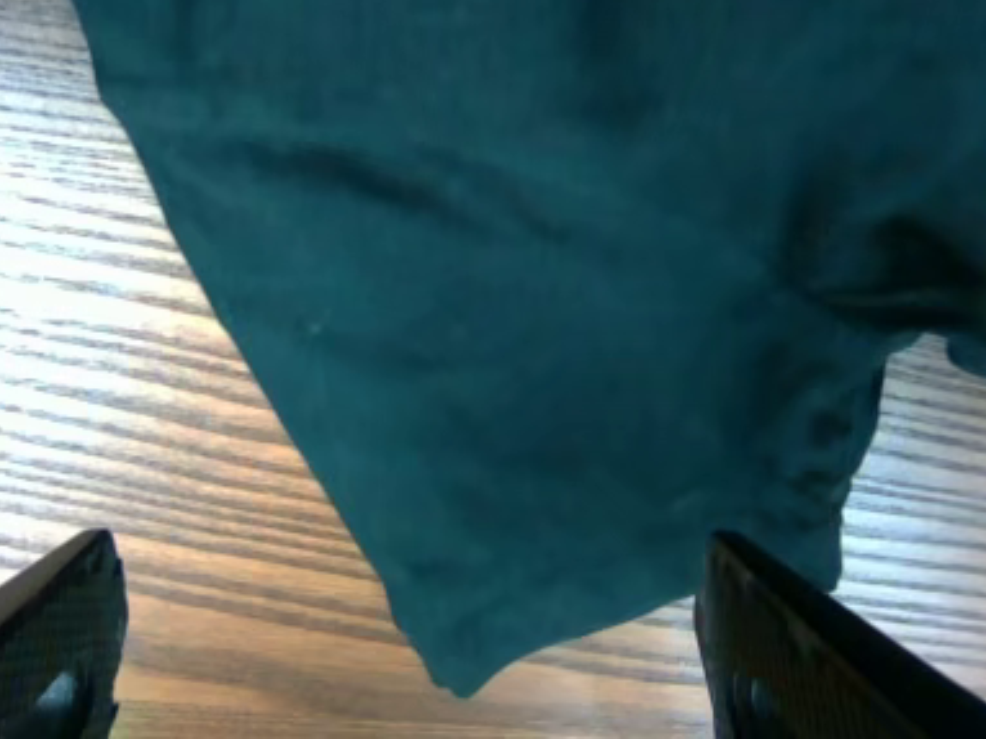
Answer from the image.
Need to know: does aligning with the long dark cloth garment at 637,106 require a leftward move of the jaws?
Nope.

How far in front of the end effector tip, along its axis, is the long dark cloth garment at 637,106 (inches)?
~3.8 in.

